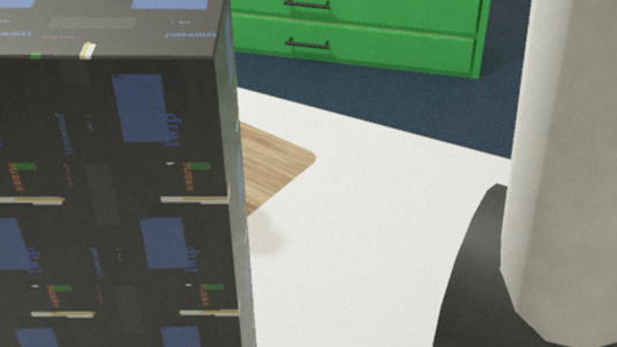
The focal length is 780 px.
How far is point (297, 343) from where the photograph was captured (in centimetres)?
54.0

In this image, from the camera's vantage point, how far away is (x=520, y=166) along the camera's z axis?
30.7cm

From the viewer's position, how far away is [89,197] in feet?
0.93

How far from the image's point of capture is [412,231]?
634mm

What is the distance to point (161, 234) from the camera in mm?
294

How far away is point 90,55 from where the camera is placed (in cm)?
25.0

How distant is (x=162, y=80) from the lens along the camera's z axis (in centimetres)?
25.4
